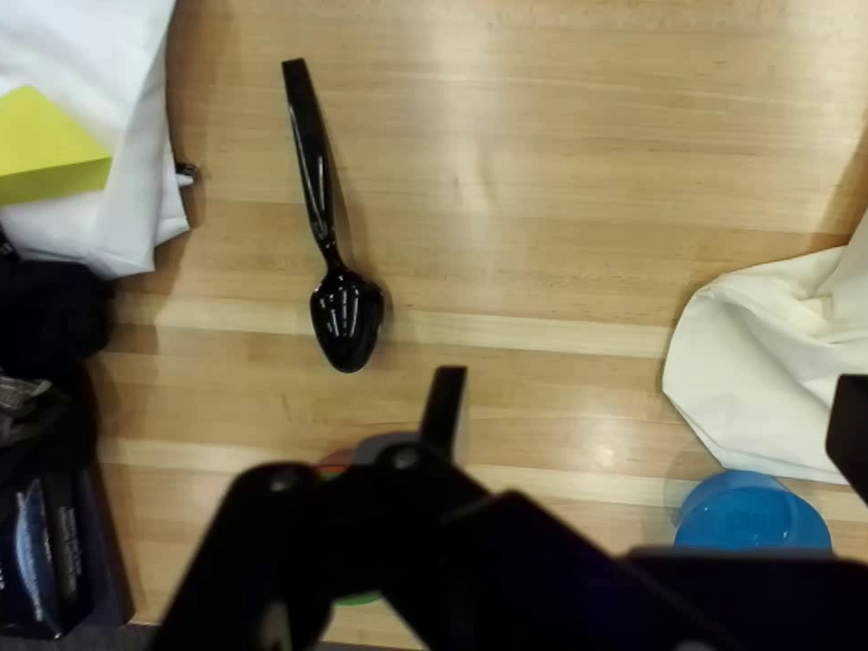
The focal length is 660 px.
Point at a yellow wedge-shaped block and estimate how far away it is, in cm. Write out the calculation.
Pixel: (26, 155)
Opposite edges: (14, 90), (34, 199)
Apparent size = sqrt((34 - 14)**2 + (199 - 90)**2) = 111 px
True size ~ 7.7 cm
Depth = focal length * true size / apparent size = 660 * 7.7 / 111 = 45.8 cm
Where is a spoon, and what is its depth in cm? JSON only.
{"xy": [347, 301], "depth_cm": 49.0}
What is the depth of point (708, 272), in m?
0.50
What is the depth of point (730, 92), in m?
0.46
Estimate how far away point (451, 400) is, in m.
0.14
